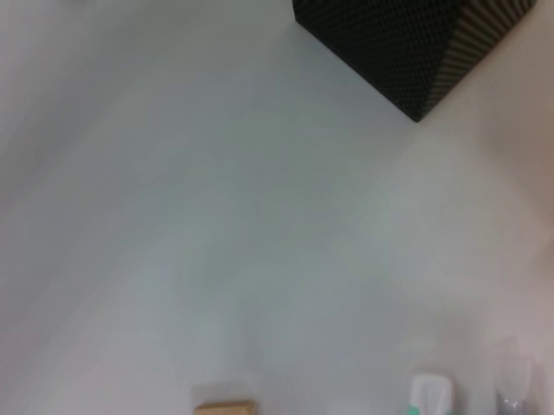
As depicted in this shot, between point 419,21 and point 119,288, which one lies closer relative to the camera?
point 419,21

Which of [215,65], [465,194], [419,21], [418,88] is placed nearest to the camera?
[419,21]

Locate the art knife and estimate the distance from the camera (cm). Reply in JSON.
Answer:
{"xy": [430, 397], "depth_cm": 19.6}

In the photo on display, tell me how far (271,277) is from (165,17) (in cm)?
12.7

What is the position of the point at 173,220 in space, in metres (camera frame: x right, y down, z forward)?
(-0.046, 0.005, 0.221)

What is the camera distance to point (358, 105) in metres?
0.22

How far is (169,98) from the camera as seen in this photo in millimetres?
232

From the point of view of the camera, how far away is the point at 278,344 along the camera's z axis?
20.7cm

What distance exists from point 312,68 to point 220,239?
0.08m

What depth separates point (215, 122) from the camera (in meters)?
0.23

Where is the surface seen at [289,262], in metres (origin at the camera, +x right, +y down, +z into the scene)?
(0.003, 0.022, 0.212)

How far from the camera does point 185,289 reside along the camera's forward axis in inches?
8.49

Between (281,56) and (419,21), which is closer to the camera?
(419,21)

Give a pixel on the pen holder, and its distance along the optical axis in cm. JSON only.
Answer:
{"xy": [407, 44], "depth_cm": 16.8}

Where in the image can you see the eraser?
(223, 406)

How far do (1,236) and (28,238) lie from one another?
1.3cm

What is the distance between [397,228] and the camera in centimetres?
20.9

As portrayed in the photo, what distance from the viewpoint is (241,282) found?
0.21 metres

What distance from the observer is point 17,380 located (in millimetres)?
218

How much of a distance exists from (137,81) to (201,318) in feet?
0.36
